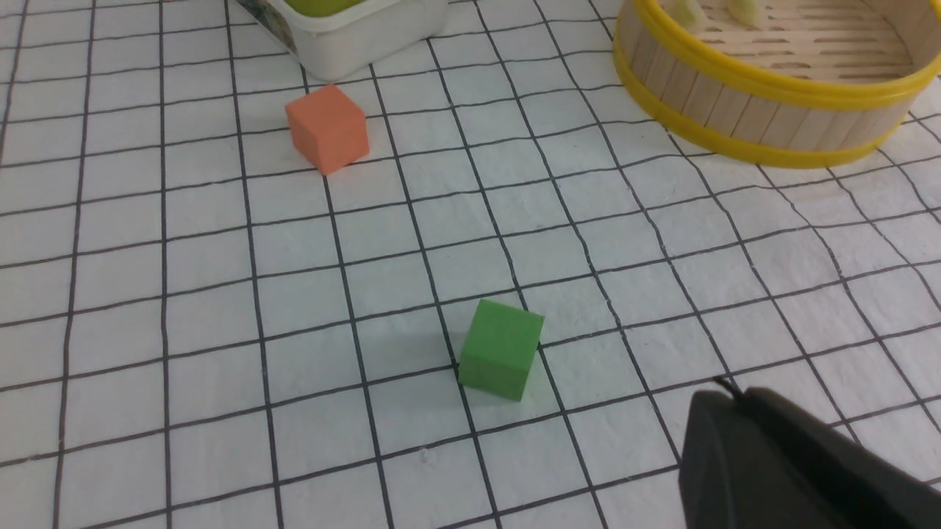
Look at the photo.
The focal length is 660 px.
Prompt: Compared to the orange cube located at (x=325, y=114), does the green cube located at (x=501, y=342) lie to the left or the right in this wrist-camera image?
Response: Right.

Prompt: In this gripper camera view, is the green cube located at (x=501, y=342) too wide to fit between fingers that open to 90 mm? Yes or no?
Response: No.

Prompt: Which way in the image, up or down, should the robot move the green cube located at (x=501, y=342) to put it at the orange cube located at (x=325, y=114)?
Response: Up.

